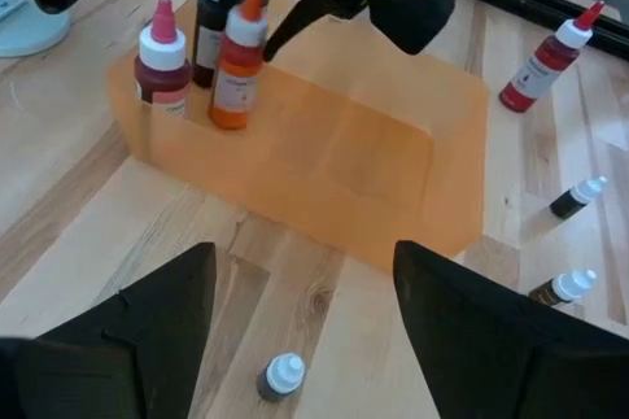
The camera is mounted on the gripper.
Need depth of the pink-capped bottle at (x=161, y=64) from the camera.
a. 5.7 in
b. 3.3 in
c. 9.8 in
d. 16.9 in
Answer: c
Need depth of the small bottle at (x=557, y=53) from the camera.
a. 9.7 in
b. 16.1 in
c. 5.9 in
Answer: b
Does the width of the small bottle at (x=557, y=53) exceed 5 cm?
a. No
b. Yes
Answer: a
